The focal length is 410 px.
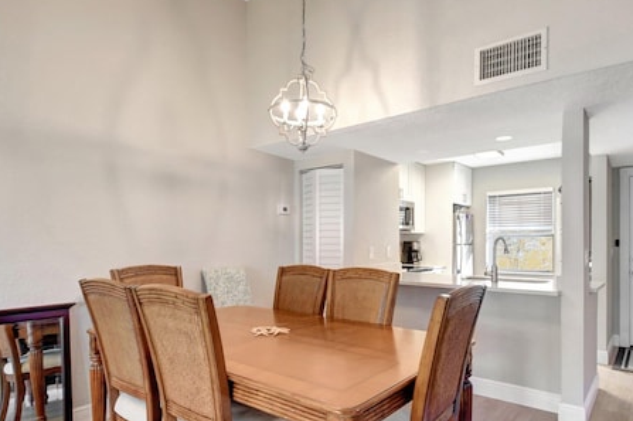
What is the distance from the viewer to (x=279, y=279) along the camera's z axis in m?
2.91

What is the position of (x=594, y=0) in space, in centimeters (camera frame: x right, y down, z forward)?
(144, -108, 219)

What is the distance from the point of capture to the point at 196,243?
355cm

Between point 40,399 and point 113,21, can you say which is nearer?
point 40,399

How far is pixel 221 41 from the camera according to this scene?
3898 mm

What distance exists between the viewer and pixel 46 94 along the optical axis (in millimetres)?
2846

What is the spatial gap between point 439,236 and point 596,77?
3457mm

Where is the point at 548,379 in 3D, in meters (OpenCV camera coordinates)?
(1.75, 1.27, 2.93)

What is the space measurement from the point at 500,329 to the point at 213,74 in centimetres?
330

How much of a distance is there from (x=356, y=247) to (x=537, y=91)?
2092 millimetres

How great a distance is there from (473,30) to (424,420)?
7.54ft

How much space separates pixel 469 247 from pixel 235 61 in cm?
408

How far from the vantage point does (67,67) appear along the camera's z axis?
296cm

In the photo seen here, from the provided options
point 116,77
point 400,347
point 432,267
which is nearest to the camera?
point 400,347

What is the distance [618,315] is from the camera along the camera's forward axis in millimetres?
4656

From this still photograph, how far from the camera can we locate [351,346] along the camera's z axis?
1823mm

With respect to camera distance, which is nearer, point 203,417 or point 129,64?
point 203,417

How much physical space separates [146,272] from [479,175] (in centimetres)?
494

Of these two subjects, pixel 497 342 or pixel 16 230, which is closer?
pixel 16 230

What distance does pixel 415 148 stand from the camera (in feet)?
13.0

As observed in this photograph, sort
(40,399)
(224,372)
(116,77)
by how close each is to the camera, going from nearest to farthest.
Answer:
(224,372)
(40,399)
(116,77)

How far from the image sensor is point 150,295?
1.50 meters

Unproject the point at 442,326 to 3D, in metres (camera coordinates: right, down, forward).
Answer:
(0.41, 0.38, 1.29)
